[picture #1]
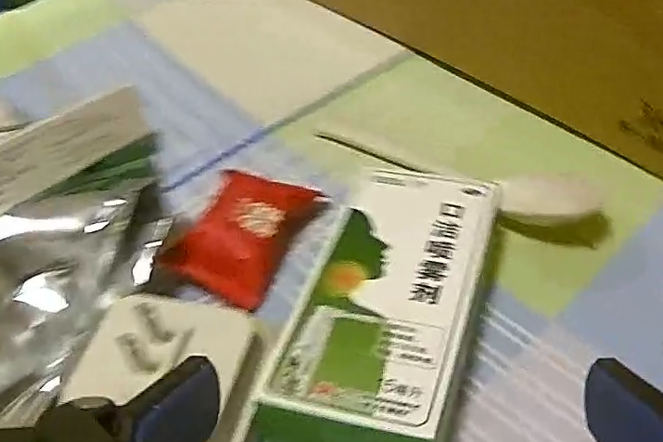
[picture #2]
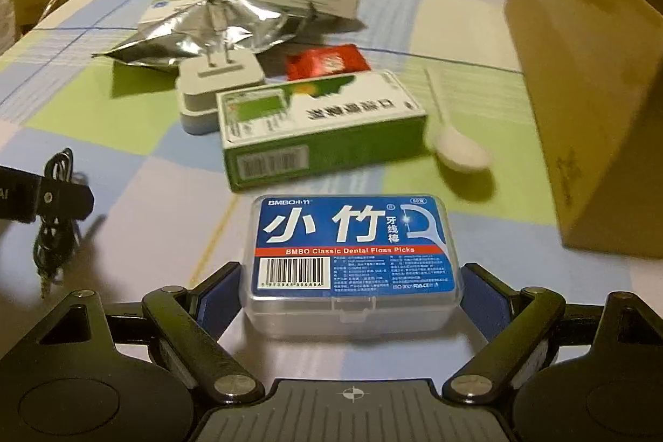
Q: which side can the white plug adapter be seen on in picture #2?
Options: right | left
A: left
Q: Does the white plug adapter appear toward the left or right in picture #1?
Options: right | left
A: left
